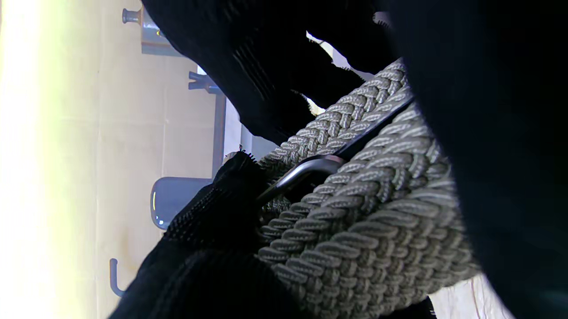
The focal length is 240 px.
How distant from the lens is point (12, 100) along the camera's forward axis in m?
0.364

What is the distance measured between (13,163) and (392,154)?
532 mm

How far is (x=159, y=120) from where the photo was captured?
0.381 metres

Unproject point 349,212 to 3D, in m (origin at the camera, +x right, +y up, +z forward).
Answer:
(0.019, -0.012, 0.065)

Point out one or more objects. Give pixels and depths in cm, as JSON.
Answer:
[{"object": "coil", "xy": [377, 212], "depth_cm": 6.1}]

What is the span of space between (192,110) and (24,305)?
40.1 cm

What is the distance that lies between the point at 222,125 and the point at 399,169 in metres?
0.357

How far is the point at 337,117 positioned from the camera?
8.4 cm

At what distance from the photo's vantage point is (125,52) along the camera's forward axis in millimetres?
374

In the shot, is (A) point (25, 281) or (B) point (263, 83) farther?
(A) point (25, 281)

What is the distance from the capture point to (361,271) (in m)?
0.060

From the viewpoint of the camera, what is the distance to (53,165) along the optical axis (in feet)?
1.210

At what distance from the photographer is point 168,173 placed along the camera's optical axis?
15.11 inches

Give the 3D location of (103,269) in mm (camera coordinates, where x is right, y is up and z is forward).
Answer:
(-274, -160, 379)

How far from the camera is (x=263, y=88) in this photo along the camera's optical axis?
71 mm

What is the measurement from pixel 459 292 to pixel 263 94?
291 mm

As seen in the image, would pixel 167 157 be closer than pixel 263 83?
No
